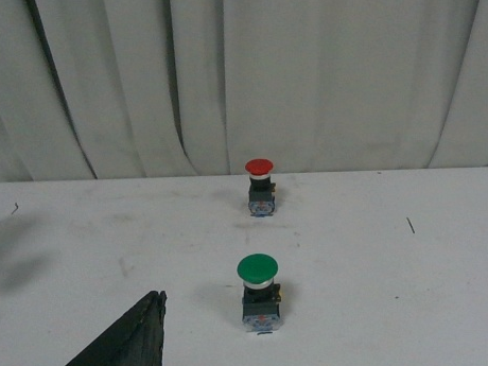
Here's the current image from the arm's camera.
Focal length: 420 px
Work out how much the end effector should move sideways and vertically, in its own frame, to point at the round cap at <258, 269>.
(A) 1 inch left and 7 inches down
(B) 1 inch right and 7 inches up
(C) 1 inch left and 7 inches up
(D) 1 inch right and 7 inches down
A
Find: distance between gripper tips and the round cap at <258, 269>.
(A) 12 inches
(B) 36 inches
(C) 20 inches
A
